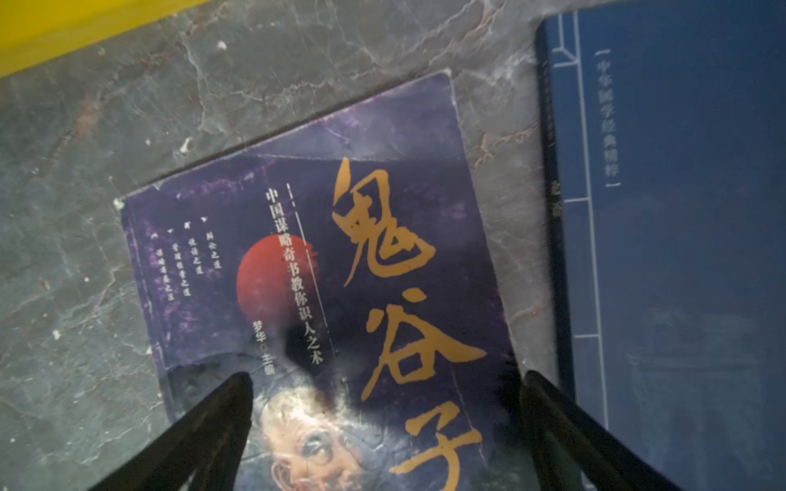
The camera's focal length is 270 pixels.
To center the gripper on the old-man portrait at (315, 450), go left or right?
left
in my own camera frame should I move up or down so I'm pointing straight at the old-man portrait at (315, 450)
down
